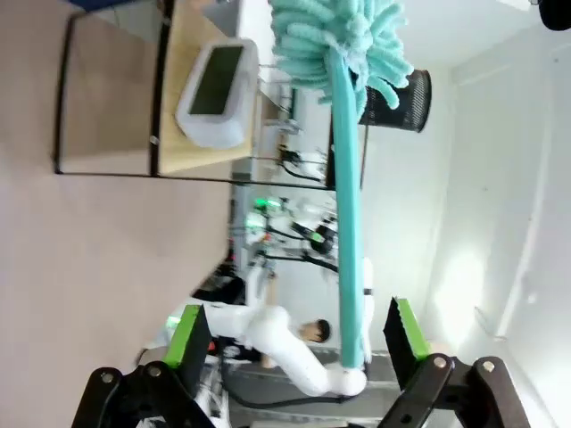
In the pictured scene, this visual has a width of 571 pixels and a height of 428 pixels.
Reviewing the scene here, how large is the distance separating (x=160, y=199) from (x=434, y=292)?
377.5cm

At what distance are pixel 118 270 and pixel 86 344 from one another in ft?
0.462

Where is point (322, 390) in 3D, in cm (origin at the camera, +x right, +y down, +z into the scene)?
(12.2, 57.7, 98.0)

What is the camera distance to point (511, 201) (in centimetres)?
209.0

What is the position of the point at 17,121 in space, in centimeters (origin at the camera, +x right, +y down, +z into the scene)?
(-29.2, -10.5, 25.3)

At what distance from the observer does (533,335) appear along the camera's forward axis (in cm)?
159.8

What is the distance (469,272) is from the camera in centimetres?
272.1

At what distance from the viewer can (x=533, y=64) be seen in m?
1.646

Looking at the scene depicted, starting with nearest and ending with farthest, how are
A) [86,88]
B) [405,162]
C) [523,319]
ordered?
[86,88] < [523,319] < [405,162]

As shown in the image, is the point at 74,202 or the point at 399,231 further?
the point at 399,231

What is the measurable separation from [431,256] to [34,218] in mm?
4132

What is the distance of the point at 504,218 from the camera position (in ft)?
7.181

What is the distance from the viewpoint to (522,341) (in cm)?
170.6

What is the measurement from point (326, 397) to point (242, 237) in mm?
1341

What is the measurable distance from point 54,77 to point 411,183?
3812 millimetres

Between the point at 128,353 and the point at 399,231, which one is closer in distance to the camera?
the point at 128,353

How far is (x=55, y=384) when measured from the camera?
1.062 ft

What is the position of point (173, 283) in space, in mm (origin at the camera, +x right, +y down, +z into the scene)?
(-270, 154, 733)

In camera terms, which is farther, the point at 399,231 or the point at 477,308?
the point at 399,231

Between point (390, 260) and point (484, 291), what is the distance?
1618 mm

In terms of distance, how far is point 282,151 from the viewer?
8.742ft

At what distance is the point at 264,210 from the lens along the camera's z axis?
8.347 ft

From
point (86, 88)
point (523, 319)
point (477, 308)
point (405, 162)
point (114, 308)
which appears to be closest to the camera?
point (86, 88)
